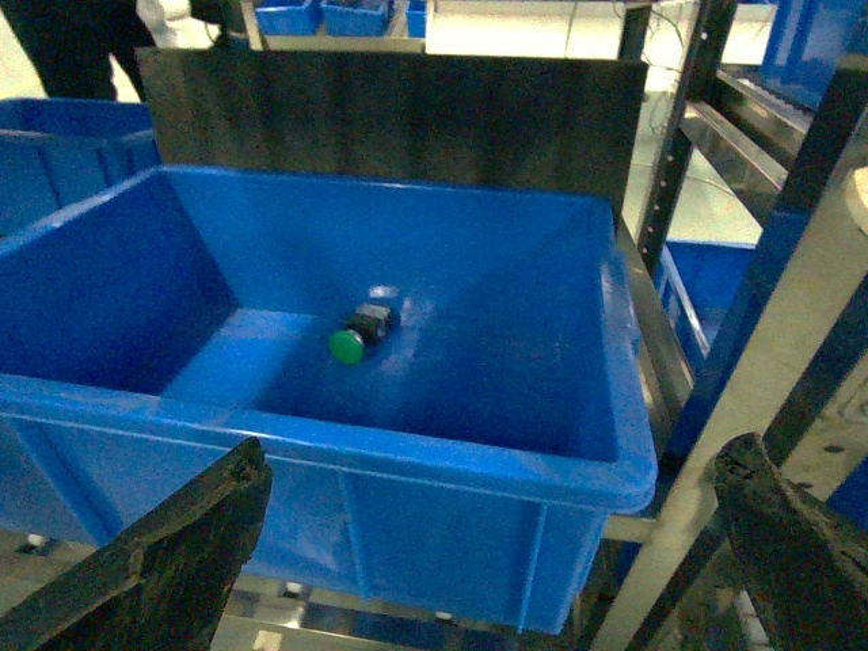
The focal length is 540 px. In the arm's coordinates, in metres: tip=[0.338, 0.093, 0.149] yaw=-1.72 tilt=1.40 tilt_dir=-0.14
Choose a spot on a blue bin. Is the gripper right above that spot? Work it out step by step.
Blue bin: at (408, 468)
Where the gripper would land: below the image
Error right in the image ≈ -0.031 m
Error up in the image ≈ 0.082 m
Image right, in the arm's axes = (cos(yaw), sin(yaw)) = (cos(-1.72), sin(-1.72)) = (-0.149, -0.989)
Image up, in the arm's axes = (-sin(yaw), cos(yaw)) = (0.989, -0.149)
Move = error right × image right + error up × image up = -0.031 × (-0.149, -0.989) + 0.082 × (0.989, -0.149) = (0.086, 0.018) m
New position = tip + move = (0.338, 0.093) + (0.086, 0.018) = (0.424, 0.111) m
Distance to move = √(0.086² + 0.018²) = 0.088 m
Lined up (within 0.02 m)? 0.088 ≥ 0.02, so no
